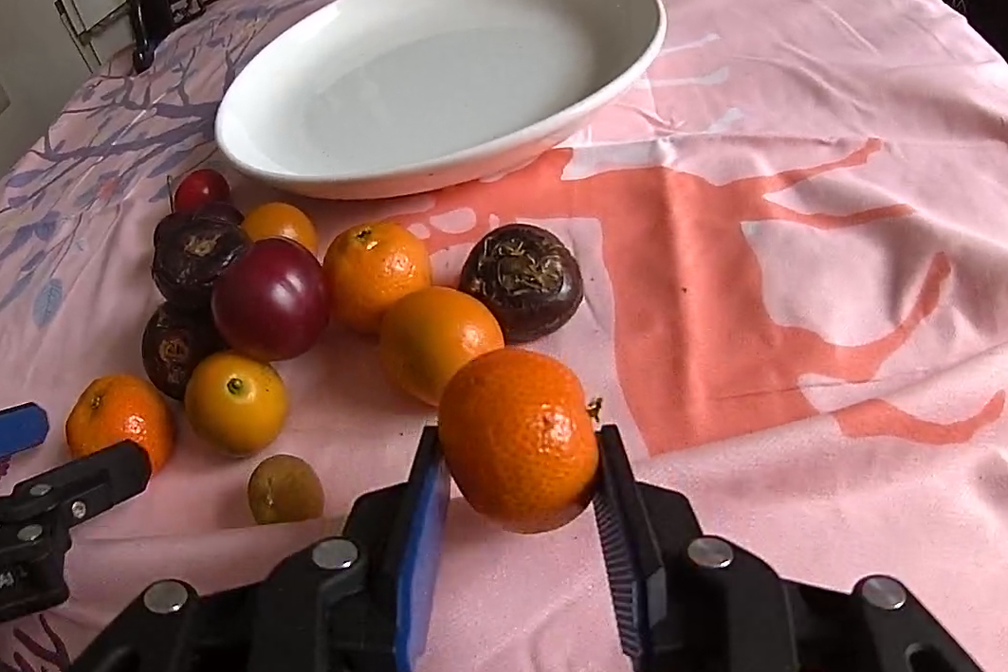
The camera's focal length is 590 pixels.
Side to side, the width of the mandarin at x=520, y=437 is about 0.029 m.
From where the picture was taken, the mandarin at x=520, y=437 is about 0.102 m away.
